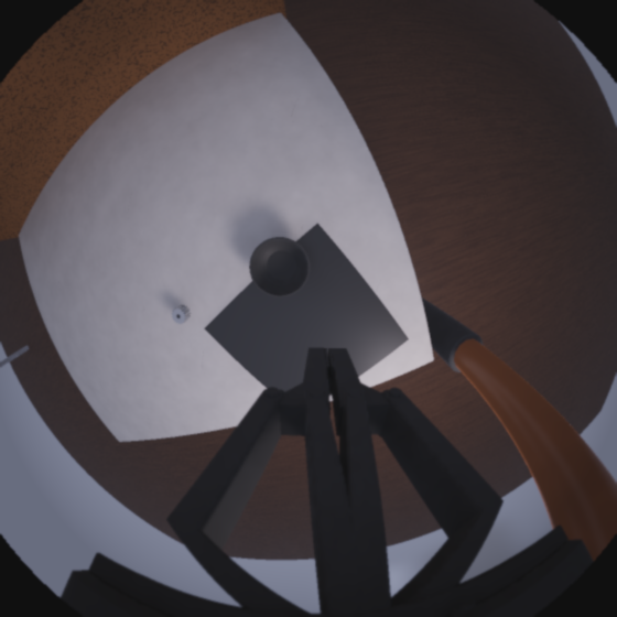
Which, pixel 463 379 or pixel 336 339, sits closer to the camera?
pixel 336 339

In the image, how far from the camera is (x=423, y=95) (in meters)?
0.723

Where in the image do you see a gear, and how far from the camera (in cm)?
(181, 314), 37.9 cm

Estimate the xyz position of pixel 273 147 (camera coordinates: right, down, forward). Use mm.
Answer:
(-55, -257, 315)

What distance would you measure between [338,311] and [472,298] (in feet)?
3.378

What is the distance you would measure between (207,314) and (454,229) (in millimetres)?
1094

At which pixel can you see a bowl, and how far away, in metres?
(279, 267), 0.371 metres

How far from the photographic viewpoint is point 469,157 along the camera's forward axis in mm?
814

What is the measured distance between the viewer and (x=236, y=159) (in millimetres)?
320

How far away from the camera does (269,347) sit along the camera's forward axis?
1.375 feet

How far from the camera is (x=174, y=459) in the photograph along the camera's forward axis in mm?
1472

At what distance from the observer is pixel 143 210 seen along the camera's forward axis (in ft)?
1.119

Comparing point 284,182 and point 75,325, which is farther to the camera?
point 75,325

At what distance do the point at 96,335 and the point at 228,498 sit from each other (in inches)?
25.08

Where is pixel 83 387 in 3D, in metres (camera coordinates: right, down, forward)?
(-0.719, 0.251, 0.483)

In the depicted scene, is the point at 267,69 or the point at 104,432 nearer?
the point at 267,69

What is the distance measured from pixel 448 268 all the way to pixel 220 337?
3.437 feet

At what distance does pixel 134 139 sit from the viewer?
293 mm

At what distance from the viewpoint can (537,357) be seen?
3.830 ft
